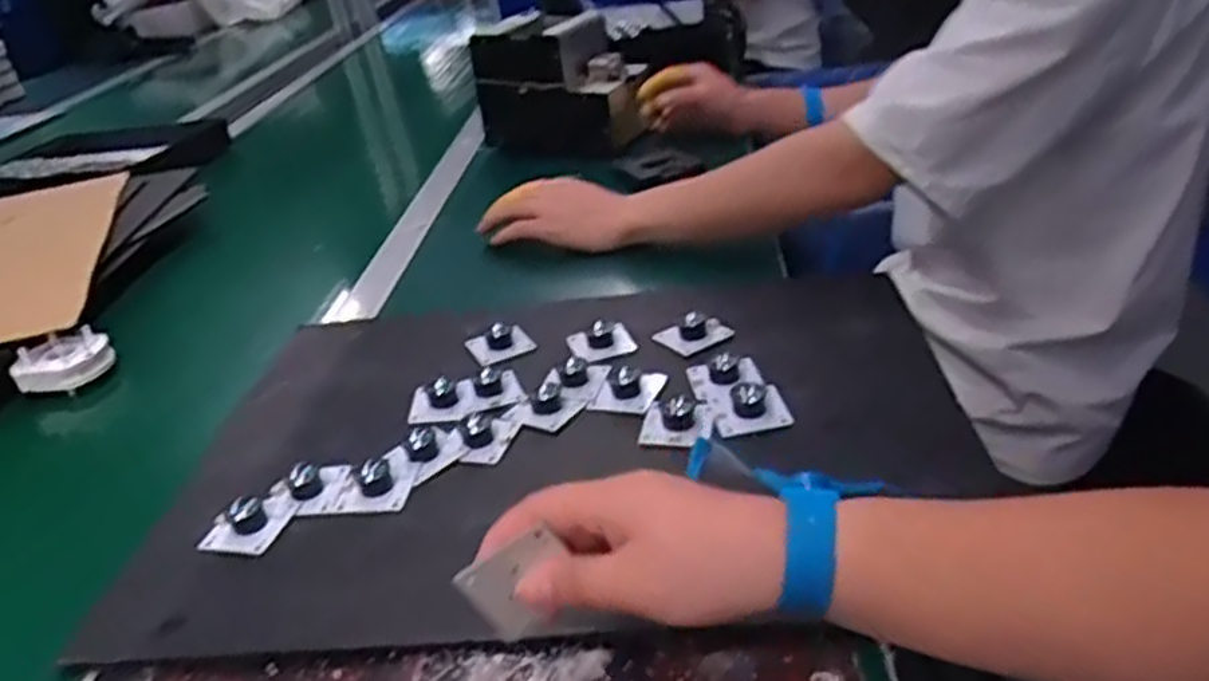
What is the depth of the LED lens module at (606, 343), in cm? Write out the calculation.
Edge pixels: (570, 350), (629, 332)
True span ≈ 4.5 cm
Span in the image = √((629 − 570)² + (350 − 332)²) = 62 px
Focal length ≈ 910 px
Distance = focal length × true span / span in the image = 910 × 4.5 / 62 = 66.0 cm
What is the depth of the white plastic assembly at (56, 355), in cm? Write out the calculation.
Edge pixels: (14, 383), (112, 346)
True span ≈ 8.5 cm
Span in the image = √((112 − 14)² + (383 − 346)²) = 105 px
Distance = focal length × true span / span in the image = 910 × 8.5 / 105 = 73.7 cm
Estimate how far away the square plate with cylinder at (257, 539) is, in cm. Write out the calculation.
Edge pixels: (196, 547), (292, 517)
True span ≈ 5.9 cm
Span in the image = √((292 − 196)² + (547 − 517)²) = 101 px
Distance = focal length × true span / span in the image = 910 × 5.9 / 101 = 53.2 cm
